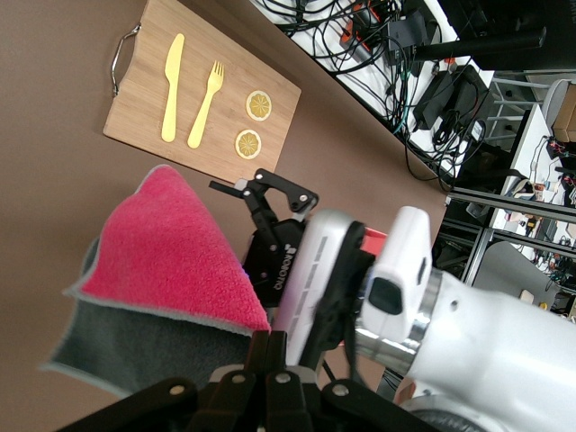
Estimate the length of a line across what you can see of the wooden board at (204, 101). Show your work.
Real size ≈ 24.6 cm
Edge pixels: (182, 163), (228, 37)
Size in pixels = sqrt((228 - 182)^2 + (163 - 37)^2) = 134 px
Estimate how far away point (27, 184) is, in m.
0.495
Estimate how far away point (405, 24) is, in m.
0.903
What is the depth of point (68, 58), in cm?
49.2
